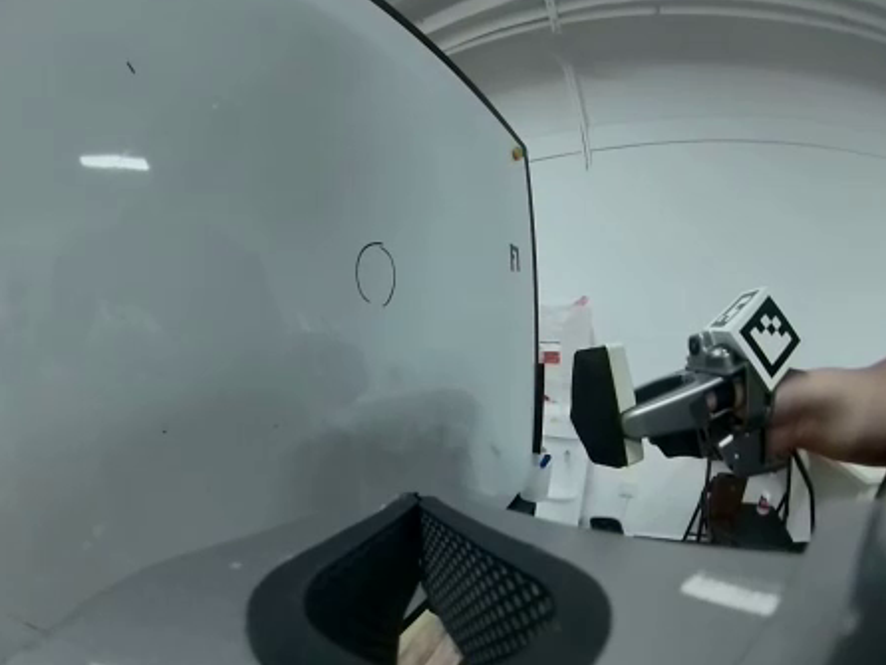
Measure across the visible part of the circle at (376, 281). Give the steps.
Actual size ≈ 6.8 cm
Edges: (376, 241), (376, 304)
Size in the image = 304 - 241 = 63 px
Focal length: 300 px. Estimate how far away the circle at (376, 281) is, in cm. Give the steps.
Depth = focal length · actual size / size in the image = 300 · 6.8 / 63 = 32.4 cm
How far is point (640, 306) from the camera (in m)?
1.267
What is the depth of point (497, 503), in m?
0.596
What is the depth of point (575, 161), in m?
1.362
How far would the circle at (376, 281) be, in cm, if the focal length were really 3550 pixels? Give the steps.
Depth = focal length · actual size / size in the image = 3550 · 6.8 / 63 = 383.2 cm
